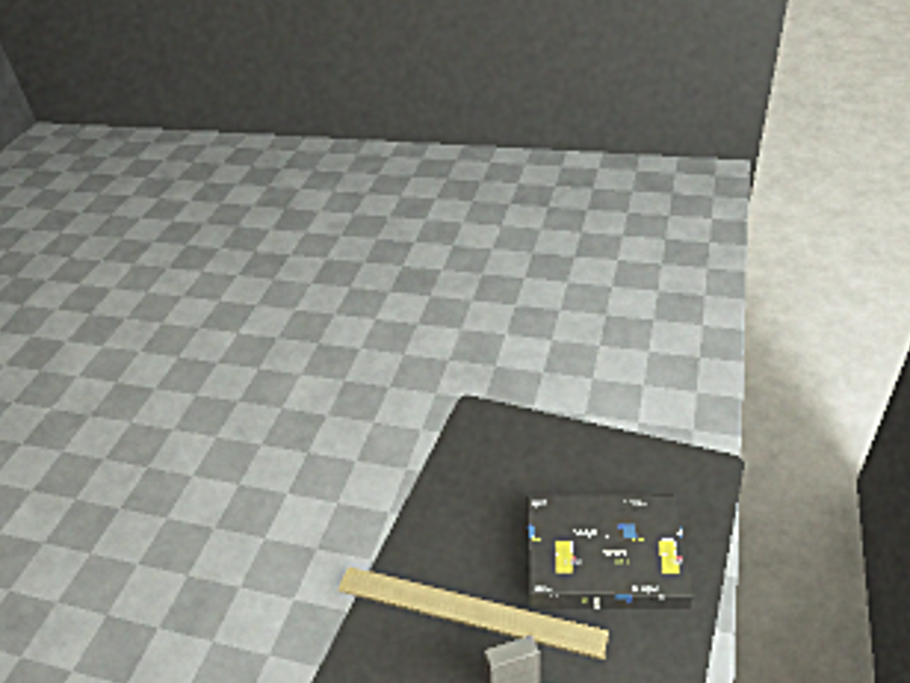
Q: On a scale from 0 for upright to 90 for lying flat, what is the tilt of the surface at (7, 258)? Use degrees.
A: 90
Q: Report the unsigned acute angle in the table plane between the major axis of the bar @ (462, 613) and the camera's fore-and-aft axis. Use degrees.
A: 69
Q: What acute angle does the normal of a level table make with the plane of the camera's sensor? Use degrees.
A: 42
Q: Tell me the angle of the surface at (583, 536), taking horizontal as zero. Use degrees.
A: 0
